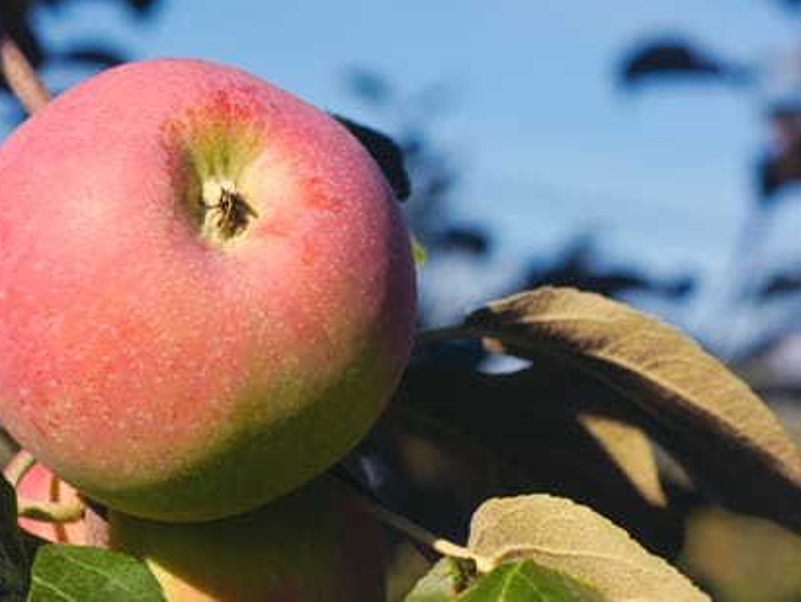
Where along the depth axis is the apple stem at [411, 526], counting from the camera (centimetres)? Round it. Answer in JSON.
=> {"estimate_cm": 37}
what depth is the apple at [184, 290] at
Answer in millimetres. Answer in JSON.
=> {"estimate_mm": 339}
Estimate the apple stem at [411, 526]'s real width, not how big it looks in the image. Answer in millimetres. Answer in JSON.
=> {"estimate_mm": 3}
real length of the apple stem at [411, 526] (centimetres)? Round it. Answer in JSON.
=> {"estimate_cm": 3}
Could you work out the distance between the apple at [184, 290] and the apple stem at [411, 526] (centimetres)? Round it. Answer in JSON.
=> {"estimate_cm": 6}
